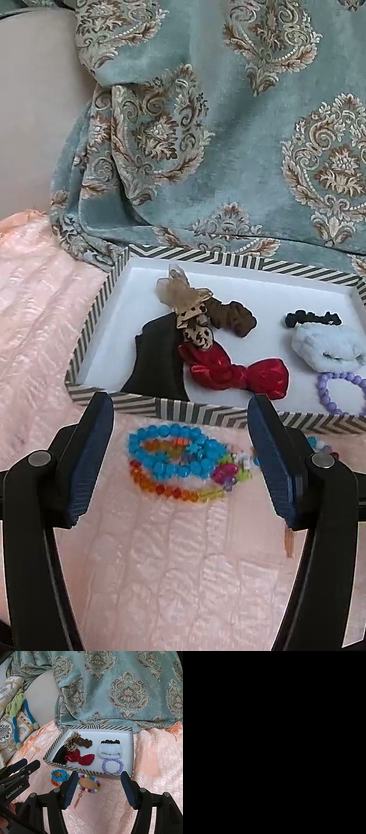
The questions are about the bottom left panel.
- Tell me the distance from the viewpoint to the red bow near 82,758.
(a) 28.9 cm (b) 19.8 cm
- a
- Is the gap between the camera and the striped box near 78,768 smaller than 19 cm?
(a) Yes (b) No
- b
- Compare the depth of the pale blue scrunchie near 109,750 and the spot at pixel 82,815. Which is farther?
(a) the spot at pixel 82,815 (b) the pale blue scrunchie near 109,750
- b
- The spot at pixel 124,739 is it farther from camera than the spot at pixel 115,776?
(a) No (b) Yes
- b
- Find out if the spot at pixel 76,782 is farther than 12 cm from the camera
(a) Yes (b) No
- b
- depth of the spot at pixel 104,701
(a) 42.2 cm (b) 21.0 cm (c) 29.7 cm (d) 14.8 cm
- a
